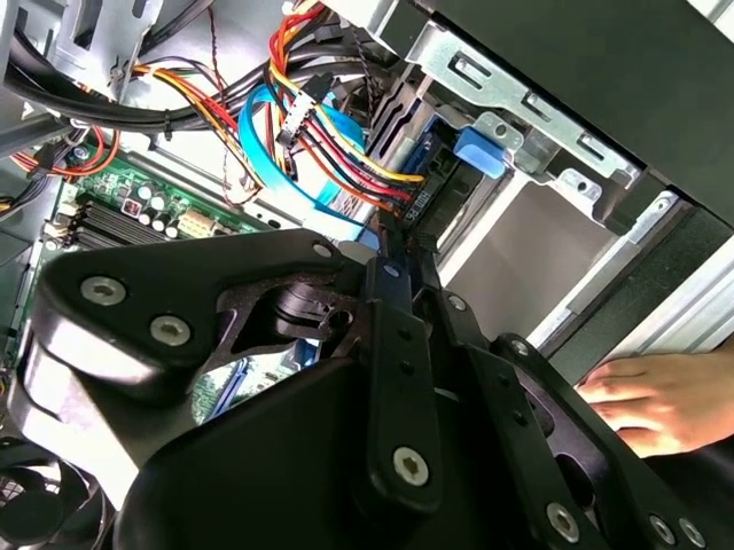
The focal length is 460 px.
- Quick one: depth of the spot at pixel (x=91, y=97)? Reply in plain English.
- That's 8.3 in.
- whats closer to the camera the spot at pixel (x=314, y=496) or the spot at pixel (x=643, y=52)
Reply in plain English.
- The spot at pixel (x=314, y=496) is the nearer one.
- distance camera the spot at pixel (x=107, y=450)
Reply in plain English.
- Around 2.6 in.
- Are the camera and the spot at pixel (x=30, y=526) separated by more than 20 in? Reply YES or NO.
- NO
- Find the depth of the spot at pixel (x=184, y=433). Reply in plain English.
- It's 2.5 in away.
